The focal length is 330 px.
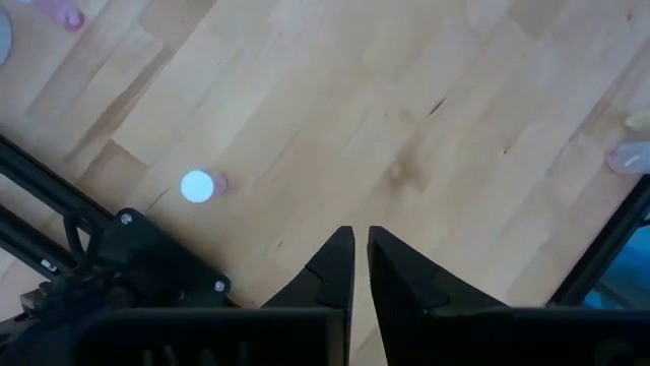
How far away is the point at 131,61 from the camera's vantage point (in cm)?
32.3

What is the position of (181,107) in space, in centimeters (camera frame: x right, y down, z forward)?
(-14.7, -7.9, 32.8)

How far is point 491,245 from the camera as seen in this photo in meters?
0.355

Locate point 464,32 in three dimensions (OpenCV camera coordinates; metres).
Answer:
(0.143, -0.162, 0.342)

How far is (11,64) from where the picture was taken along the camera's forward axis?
12.44 inches

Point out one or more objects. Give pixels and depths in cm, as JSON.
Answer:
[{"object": "white-capped pink bottle", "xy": [199, 186], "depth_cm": 27.0}]

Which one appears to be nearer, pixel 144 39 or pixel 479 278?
pixel 144 39

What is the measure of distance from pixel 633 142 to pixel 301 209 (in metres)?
0.351

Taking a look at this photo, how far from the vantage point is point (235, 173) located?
334mm

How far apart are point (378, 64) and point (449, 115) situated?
92 mm

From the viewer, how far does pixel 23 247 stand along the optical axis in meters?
0.302

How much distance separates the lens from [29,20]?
315 mm

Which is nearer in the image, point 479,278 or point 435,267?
point 435,267

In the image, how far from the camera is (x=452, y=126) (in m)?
0.346

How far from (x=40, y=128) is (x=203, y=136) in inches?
6.26

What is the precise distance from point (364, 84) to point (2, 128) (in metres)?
0.359

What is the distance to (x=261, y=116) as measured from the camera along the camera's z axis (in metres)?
0.333

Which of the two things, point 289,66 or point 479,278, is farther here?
point 479,278
